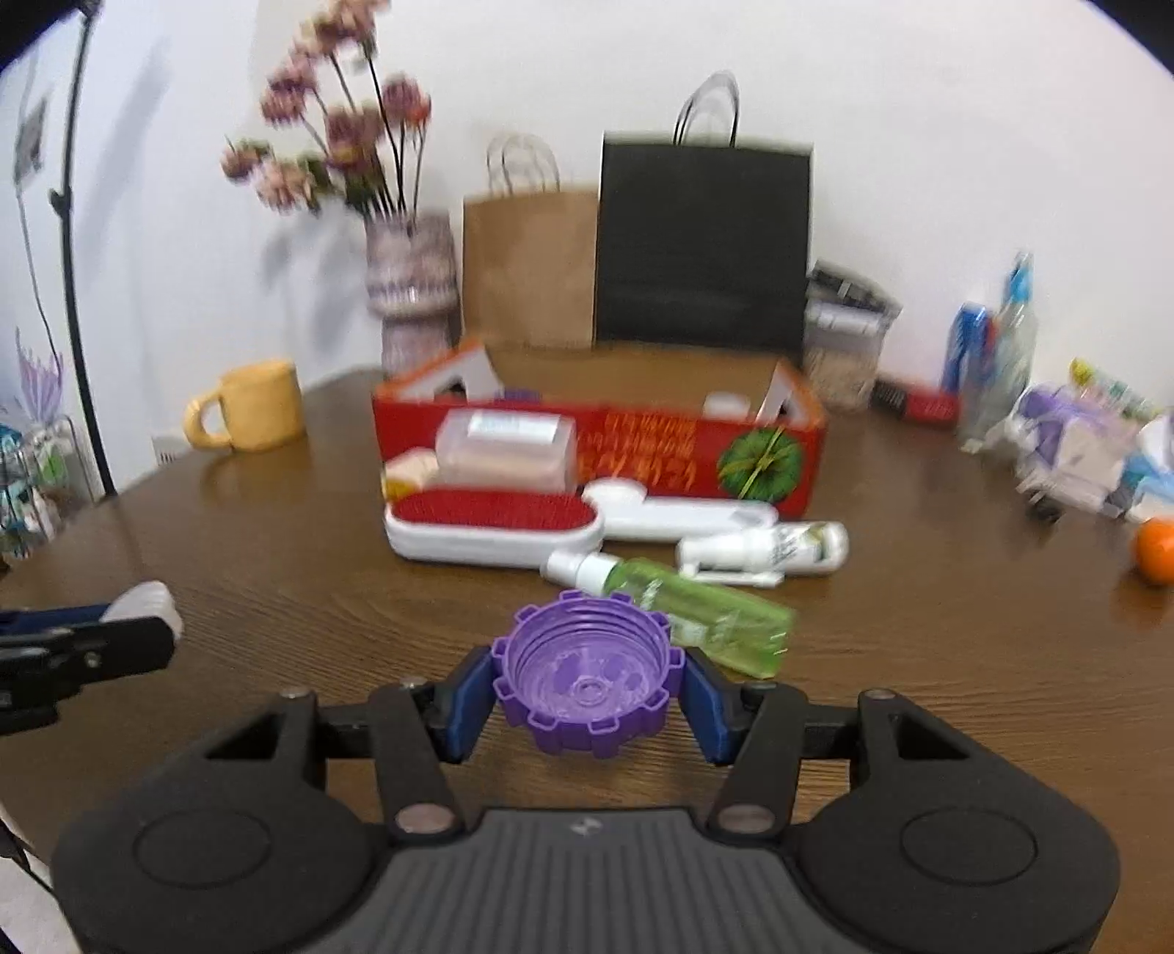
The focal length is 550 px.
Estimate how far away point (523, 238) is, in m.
0.657
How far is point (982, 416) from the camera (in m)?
0.526
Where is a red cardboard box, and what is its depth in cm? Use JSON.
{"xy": [658, 435], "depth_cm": 35.6}
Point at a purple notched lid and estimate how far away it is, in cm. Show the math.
Position in the image: (588, 674)
Endpoints: (496, 668), (680, 679)
Size in the image = sqrt((680 - 496)**2 + (679 - 668)**2) = 184 px
True size ~ 4.4 cm
Depth = focal length * true size / size in the image = 550 * 4.4 / 184 = 13.2 cm
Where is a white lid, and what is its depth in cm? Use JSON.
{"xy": [580, 571], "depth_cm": 27.3}
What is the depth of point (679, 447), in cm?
35.8
